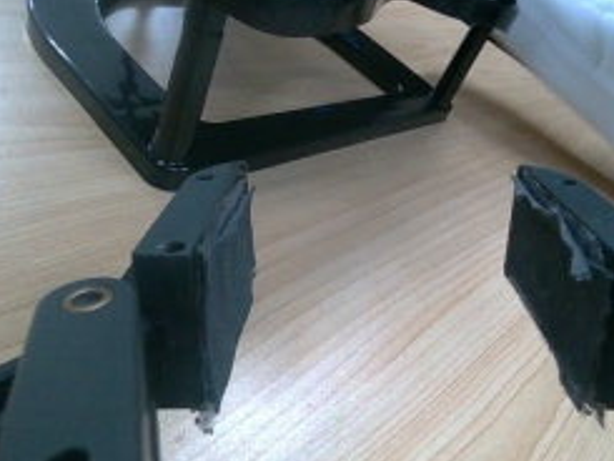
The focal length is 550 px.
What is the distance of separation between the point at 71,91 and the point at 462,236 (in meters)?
0.23

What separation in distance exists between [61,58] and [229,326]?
0.24m

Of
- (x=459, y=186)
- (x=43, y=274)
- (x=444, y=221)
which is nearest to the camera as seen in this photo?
(x=43, y=274)

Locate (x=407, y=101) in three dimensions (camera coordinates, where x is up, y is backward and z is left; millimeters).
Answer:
(96, -398, -75)

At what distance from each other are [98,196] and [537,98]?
48.2cm

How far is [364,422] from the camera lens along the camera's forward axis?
0.20 m

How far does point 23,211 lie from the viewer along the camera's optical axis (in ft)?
0.71

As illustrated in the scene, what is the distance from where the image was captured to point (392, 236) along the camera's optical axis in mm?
292

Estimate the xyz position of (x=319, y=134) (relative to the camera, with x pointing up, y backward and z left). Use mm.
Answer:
(57, -321, -8)

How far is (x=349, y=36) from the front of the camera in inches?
17.67

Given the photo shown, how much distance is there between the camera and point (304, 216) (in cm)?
27.8

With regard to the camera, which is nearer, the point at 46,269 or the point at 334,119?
the point at 46,269

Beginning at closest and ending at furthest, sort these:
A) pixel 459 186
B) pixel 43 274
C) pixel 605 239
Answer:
pixel 605 239 < pixel 43 274 < pixel 459 186

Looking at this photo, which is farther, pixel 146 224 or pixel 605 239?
pixel 146 224

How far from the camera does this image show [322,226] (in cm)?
27.6

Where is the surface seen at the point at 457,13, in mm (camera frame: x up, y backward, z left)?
(128, -312, -89)

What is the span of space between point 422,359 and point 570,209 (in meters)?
0.16

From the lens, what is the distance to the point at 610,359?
83mm

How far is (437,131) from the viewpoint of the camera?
407mm

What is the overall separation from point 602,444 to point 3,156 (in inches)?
11.37

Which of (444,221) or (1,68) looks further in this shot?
(444,221)

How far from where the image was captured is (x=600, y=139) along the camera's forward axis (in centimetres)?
54.6

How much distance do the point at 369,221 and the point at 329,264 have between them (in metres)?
0.05
